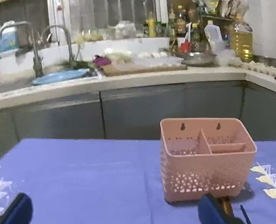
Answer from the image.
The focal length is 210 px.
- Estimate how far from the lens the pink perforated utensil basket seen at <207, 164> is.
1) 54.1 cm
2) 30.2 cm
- 2)
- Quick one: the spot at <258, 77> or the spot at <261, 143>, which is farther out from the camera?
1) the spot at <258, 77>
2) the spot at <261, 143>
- 1)
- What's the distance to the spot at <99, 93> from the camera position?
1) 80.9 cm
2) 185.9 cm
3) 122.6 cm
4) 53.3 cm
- 1)
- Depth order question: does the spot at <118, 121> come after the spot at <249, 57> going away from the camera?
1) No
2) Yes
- 1)
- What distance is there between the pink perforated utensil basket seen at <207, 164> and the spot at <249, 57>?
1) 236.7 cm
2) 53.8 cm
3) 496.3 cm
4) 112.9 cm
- 4)
